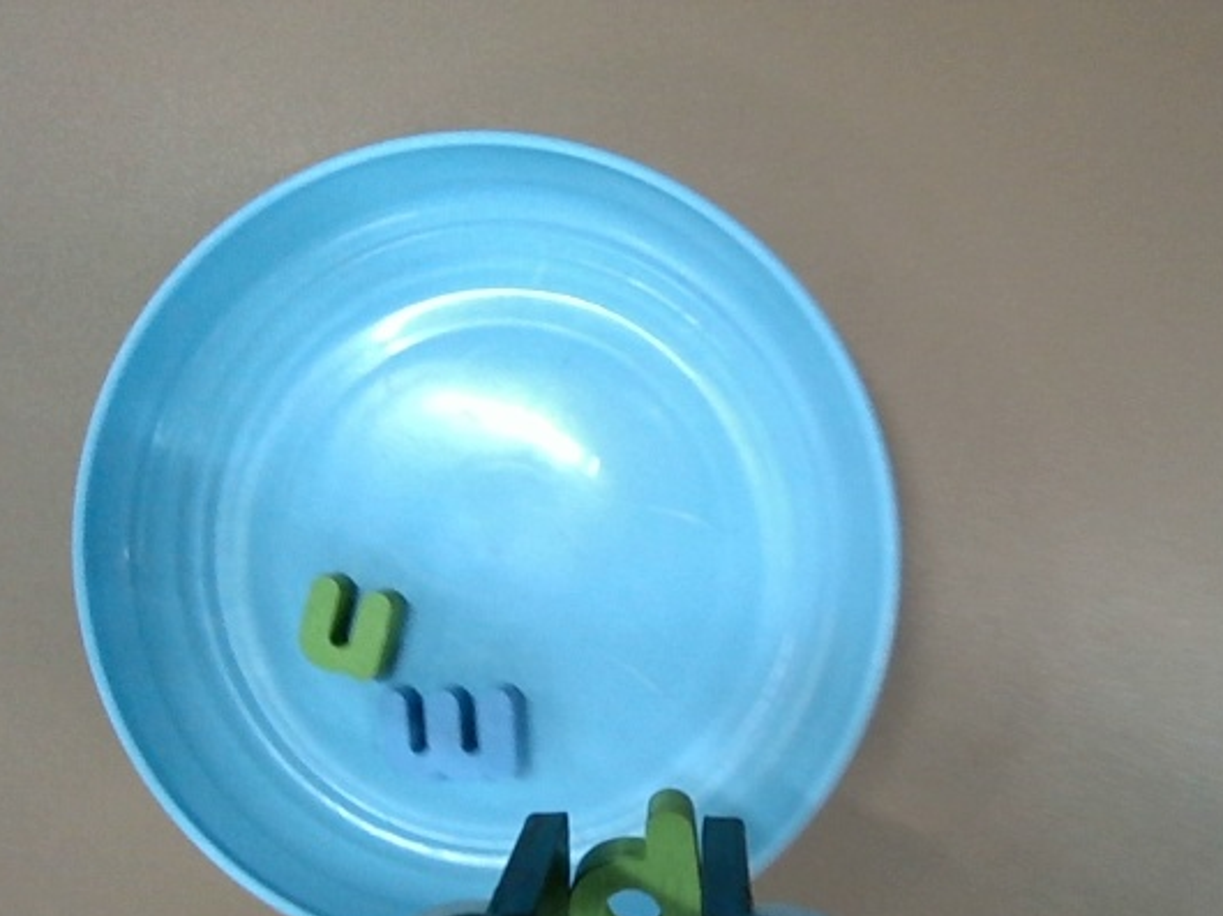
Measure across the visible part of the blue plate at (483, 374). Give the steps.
Real size ≈ 19.6 cm
Edge pixels: (80, 609), (879, 439)
Apparent size = √((879 − 80)² + (609 − 439)²) = 817 px
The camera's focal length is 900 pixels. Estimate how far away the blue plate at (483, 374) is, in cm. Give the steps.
Depth = focal length × real size ÷ apparent size = 900 × 19.6 ÷ 817 = 21.6 cm
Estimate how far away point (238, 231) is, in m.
0.21
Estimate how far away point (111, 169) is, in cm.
23.8
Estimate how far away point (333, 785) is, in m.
0.23
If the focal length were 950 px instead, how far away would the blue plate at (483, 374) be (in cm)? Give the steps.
Depth = focal length × real size ÷ apparent size = 950 × 19.6 ÷ 817 = 22.8 cm
